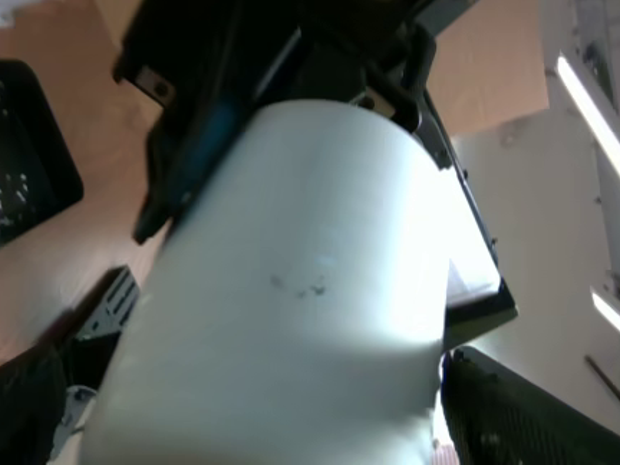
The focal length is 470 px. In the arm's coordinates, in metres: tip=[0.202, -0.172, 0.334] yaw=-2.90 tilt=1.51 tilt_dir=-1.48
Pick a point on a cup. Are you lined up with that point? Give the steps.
Cup: at (287, 264)
Spot straight below the gripper: left of the image
Gap right in the image: about -0.021 m (measured parallel to the ground, though from here the point appears right of the landing spot)
Gap up in the image: about 0.003 m
Image right, in the arm's axes = (cos(yaw), sin(yaw)) = (cos(-2.90), sin(-2.90)) = (-0.971, -0.239)
Image up, in the arm's axes = (-sin(yaw), cos(yaw)) = (0.239, -0.971)
Move = gap right * image right + gap up * image up = -0.021 * (-0.971, -0.239) + 0.003 * (0.239, -0.971) = (0.021, 0.002) m
Goal = tip + move = (0.202, -0.172) + (0.021, 0.002) = (0.223, -0.170) m
Length of the move = sqrt(0.021^2 + 0.002^2) = 0.021 m
Lined up (within 0.02 m)? 0.021 >= 0.02, so no
